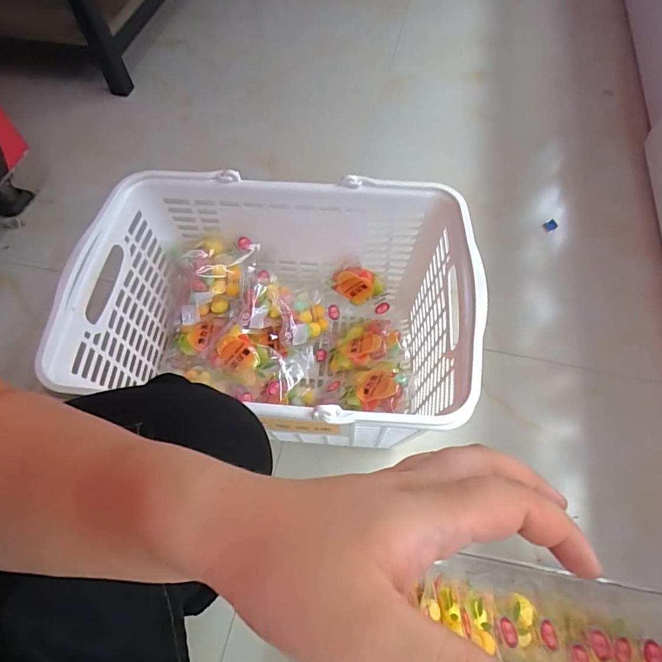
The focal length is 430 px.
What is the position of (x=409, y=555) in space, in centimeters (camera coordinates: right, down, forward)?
(2.4, 6.9, 13.3)

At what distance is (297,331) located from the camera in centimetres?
60.5

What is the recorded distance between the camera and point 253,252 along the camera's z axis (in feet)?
2.025

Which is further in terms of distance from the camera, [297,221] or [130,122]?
[130,122]

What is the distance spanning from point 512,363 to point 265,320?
0.383m

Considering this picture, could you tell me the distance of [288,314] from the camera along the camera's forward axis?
0.602 metres

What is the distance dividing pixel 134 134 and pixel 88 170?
171 millimetres

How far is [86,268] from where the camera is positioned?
0.485 metres

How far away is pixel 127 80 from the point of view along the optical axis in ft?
3.369

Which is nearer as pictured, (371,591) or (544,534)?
(371,591)

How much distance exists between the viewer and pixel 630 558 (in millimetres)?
529

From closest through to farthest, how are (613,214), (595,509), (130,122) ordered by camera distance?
(595,509) → (613,214) → (130,122)

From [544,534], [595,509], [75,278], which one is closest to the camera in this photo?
[544,534]

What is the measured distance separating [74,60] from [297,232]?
2.776 feet

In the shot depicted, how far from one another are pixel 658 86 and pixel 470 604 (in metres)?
0.986

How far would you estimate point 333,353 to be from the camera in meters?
0.639

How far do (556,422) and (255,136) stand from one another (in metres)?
0.924

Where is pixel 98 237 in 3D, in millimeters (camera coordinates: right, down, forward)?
(-269, -108, 504)

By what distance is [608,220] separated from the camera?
0.793m

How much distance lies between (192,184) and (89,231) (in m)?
0.138

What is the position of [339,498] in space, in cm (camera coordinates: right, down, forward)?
(0.3, 5.6, 14.5)

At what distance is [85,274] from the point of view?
484mm

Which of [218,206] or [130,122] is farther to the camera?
[130,122]
